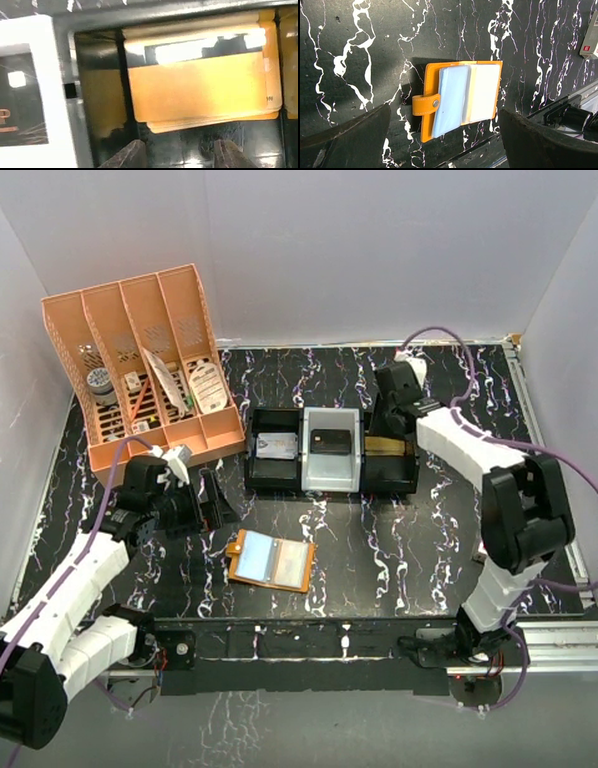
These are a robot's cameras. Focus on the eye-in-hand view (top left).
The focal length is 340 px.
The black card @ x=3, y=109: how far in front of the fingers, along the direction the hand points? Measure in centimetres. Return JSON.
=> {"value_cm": 6.5}
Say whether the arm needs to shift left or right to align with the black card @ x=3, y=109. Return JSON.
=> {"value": "left"}
